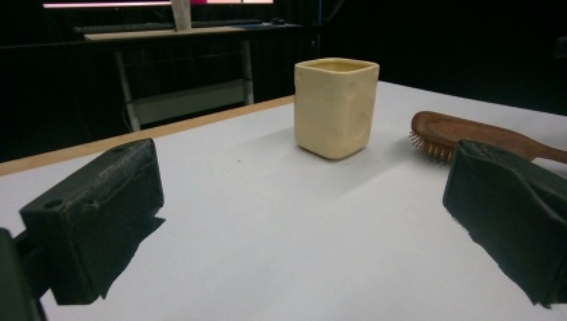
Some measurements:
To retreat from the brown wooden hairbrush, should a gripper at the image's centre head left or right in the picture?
left
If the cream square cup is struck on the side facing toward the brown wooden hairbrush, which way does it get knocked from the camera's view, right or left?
left
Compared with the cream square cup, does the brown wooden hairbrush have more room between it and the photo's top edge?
yes
